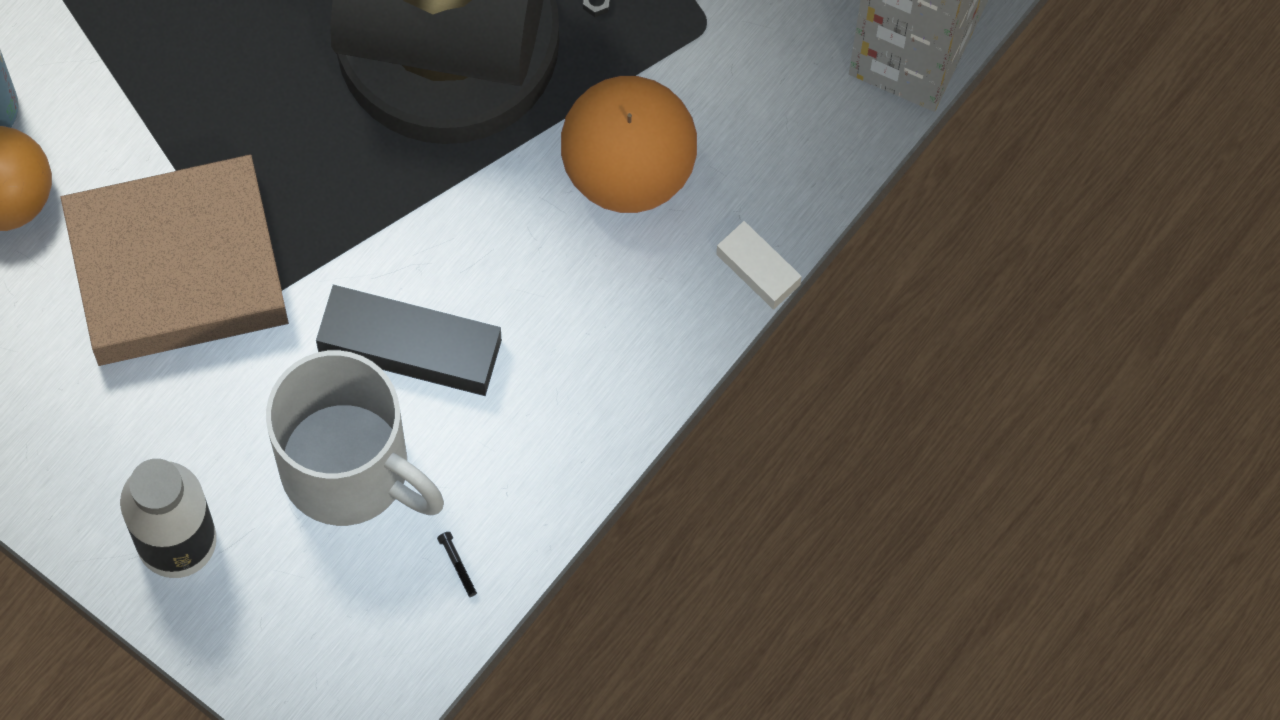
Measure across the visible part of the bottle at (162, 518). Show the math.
Physical size ≈ 4.8 cm
Endpoints: (128, 530), (207, 504)
Size in pixels = √((207 - 128)² + (530 - 504)²) = 83 px
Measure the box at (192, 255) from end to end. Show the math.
Physical size ≈ 11.8 cm
Endpoints: (78, 281), (269, 239)
Size in pixels = √((269 - 78)² + (281 - 239)²) = 196 px
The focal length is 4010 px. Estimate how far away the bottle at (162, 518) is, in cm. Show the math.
Distance from the camera = focal length · physical size / size in pixels = 4010 · 4.8 / 83 = 231.9 cm
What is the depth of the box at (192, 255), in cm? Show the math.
Distance from the camera = focal length · physical size / size in pixels = 4010 · 11.8 / 196 = 241.4 cm
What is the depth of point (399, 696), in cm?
238.1
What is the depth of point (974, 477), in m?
3.365
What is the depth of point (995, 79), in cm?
347.7
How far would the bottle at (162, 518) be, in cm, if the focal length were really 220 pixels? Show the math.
Distance from the camera = focal length · physical size / size in pixels = 220 · 4.8 / 83 = 12.7 cm
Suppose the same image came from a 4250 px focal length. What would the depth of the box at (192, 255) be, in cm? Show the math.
Distance from the camera = focal length · physical size / size in pixels = 4250 · 11.8 / 196 = 255.9 cm
